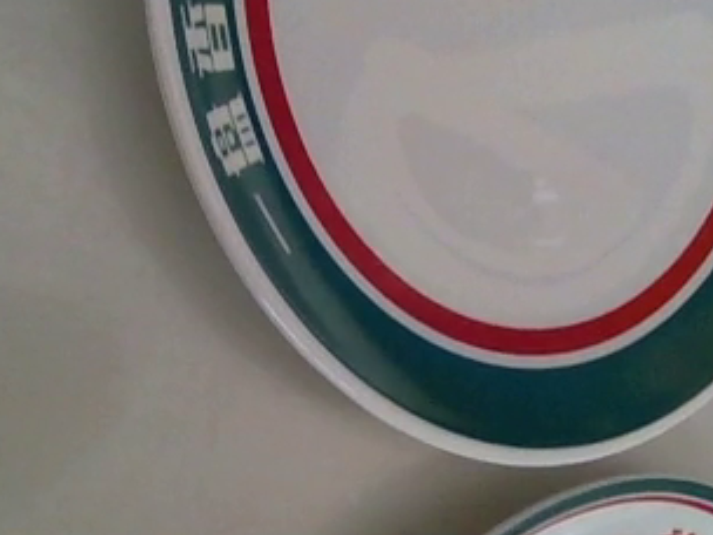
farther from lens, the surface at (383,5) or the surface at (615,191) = The surface at (615,191).
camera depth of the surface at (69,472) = 0.146 m.
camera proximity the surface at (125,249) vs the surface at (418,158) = The surface at (125,249).
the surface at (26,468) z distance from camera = 0.143 m.
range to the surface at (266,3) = 0.152 m.
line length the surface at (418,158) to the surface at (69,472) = 0.085 m.
